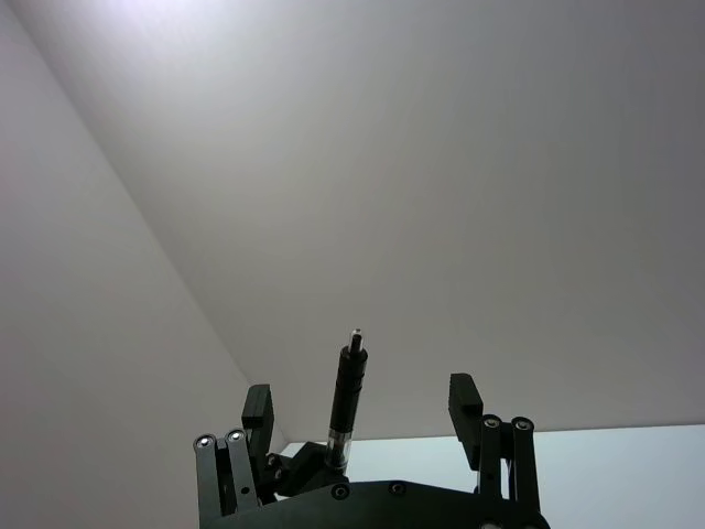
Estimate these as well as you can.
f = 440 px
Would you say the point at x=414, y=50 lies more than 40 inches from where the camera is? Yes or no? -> No
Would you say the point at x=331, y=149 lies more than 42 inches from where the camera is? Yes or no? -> No
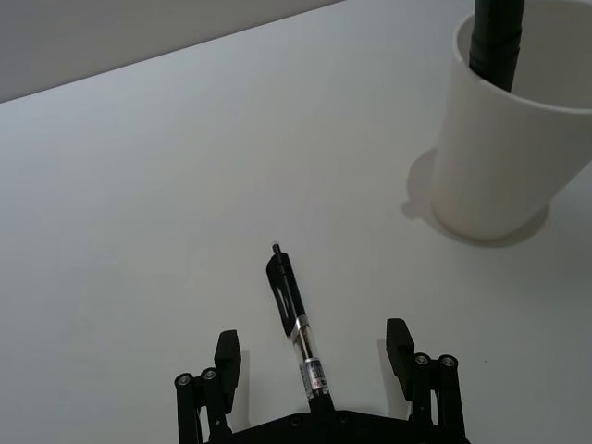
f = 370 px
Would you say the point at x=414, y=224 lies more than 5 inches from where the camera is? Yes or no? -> Yes
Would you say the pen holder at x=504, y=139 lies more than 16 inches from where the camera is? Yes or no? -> No
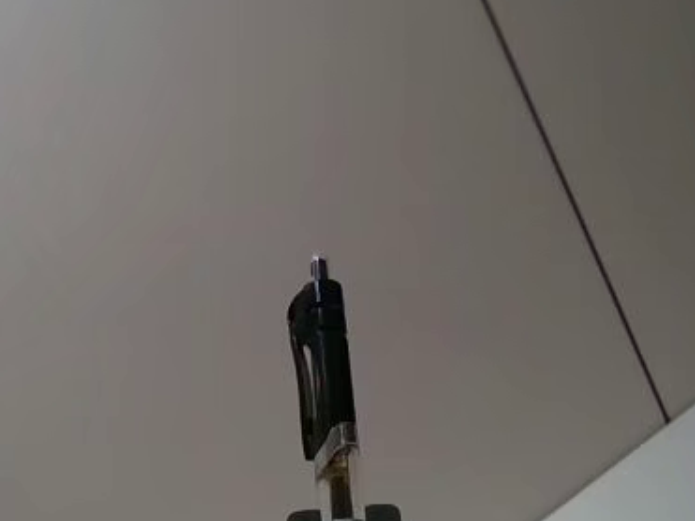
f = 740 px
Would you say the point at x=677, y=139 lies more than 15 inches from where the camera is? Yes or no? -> Yes
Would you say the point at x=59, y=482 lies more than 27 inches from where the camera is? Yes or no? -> No
